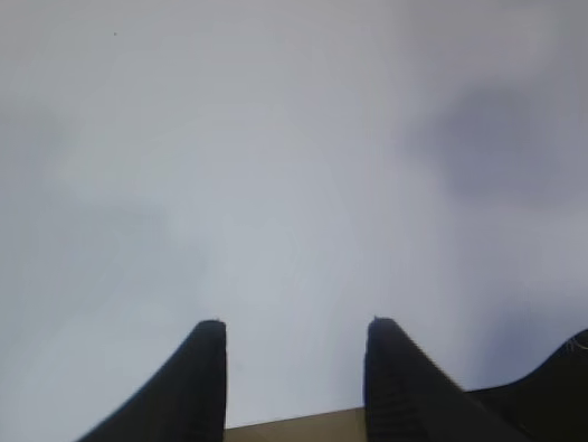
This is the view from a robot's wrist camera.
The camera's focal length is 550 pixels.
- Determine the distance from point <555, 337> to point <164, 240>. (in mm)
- Estimated: 237 millimetres.
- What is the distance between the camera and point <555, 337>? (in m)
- The camera is 0.315 metres from point <555, 337>.
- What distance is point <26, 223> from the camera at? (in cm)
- Depth: 36.1 centimetres.
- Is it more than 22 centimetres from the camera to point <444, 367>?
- Yes.
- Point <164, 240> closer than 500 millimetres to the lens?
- Yes.
